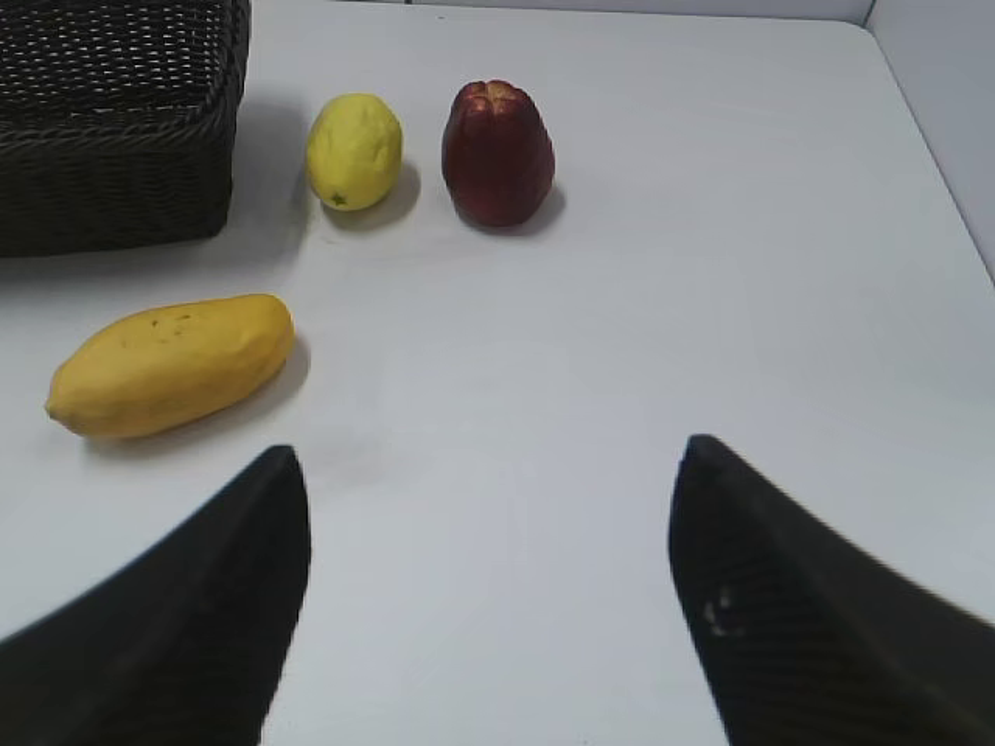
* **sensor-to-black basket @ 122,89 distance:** 539 mm
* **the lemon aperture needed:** 58 mm
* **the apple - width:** 68 mm
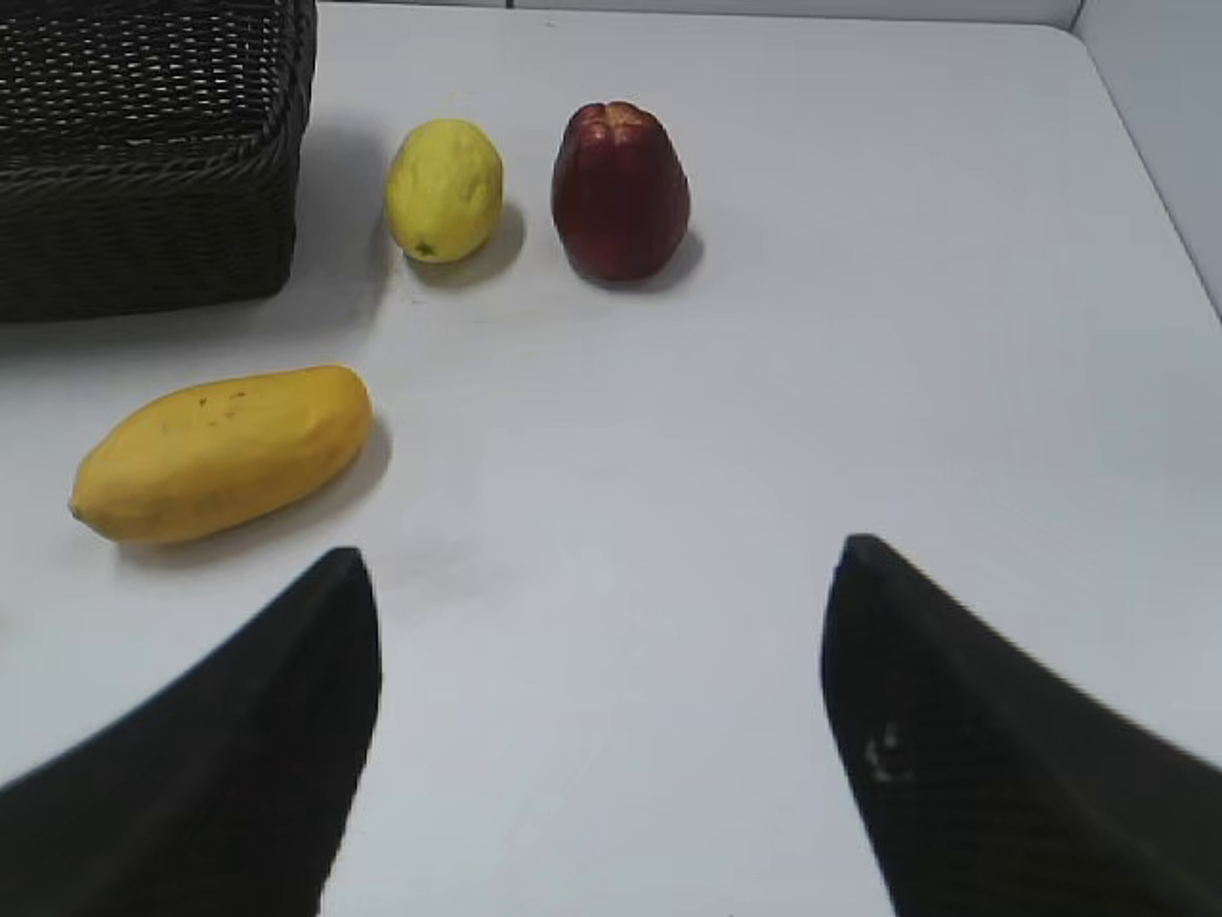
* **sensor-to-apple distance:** 457 mm
